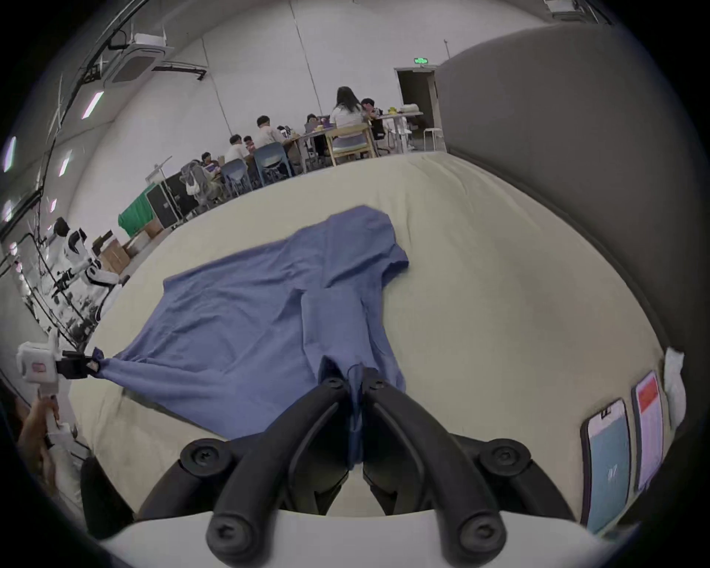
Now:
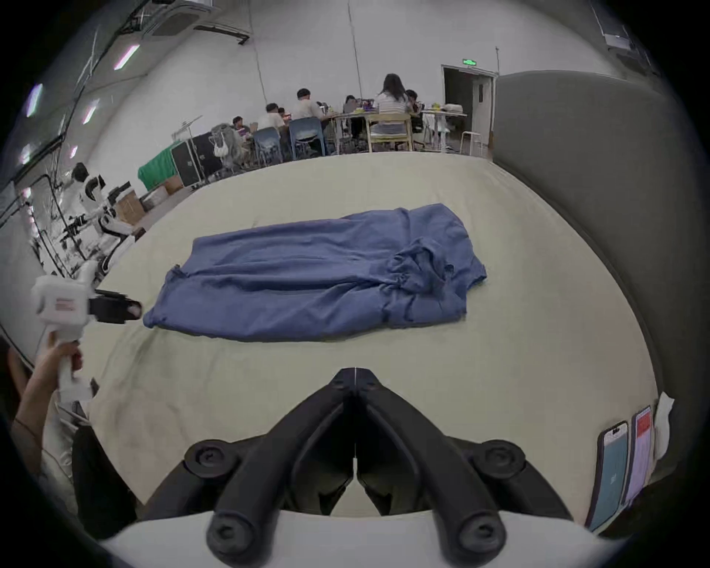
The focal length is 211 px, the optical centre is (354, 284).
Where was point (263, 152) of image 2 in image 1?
[234, 184]
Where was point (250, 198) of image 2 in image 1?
[214, 233]
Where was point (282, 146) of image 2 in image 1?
[251, 175]
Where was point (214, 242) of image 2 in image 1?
[179, 280]
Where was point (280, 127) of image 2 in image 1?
[246, 156]
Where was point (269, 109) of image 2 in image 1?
[232, 141]
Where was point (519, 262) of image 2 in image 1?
[457, 243]
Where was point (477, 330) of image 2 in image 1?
[401, 322]
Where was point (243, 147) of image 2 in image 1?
[213, 182]
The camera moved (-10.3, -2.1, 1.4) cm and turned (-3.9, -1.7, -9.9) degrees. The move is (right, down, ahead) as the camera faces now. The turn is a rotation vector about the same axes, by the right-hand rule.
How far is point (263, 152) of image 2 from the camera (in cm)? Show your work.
In image 1: (234, 184)
Lens distortion: too large to triangulate
Depth by eye ≈ 296.9 cm
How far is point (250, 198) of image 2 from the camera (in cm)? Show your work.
In image 1: (214, 233)
Lens distortion: too large to triangulate
Depth by eye ≈ 70.2 cm
